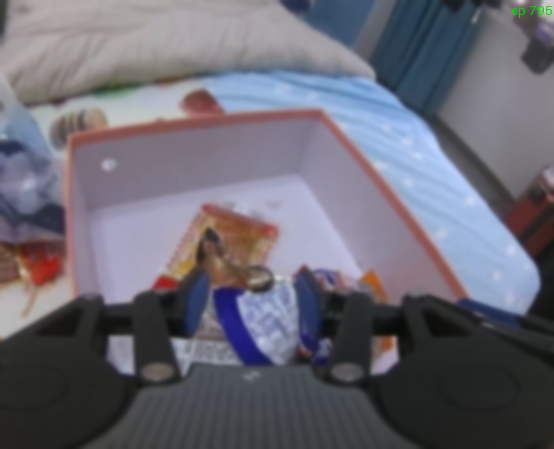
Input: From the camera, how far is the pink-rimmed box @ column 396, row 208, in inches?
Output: approx. 12.4 in
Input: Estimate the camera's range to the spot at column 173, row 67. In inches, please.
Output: approx. 20.4 in
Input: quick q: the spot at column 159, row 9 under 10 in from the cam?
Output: no
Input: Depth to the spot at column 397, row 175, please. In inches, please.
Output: approx. 21.3 in
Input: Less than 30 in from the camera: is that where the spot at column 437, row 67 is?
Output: no
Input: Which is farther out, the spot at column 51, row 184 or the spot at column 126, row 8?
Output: the spot at column 126, row 8
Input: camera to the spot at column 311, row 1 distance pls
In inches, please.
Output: approx. 56.7 in
